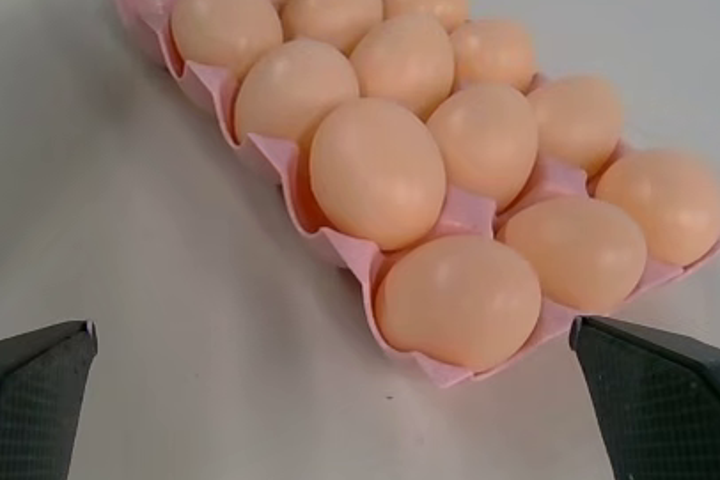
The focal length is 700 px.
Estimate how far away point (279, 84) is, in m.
0.232
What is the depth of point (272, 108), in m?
0.231
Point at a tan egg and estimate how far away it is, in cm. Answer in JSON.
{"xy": [460, 298], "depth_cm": 18.7}
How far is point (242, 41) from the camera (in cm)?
25.5
